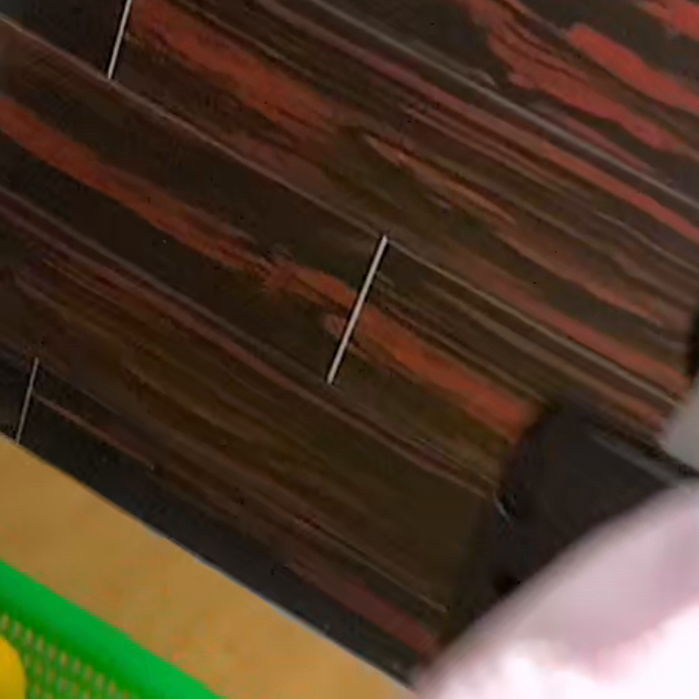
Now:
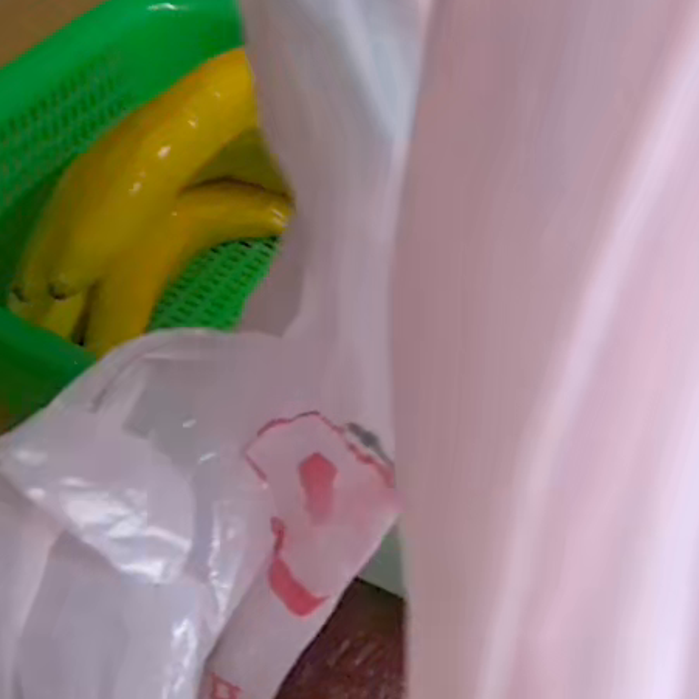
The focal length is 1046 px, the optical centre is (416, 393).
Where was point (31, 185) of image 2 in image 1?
out of view
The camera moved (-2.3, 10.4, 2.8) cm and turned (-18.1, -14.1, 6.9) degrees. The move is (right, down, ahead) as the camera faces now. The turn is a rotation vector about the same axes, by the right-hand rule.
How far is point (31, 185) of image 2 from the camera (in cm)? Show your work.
Match in image 1: out of view, so can't triangulate
Depth by eye ≈ 50.1 cm
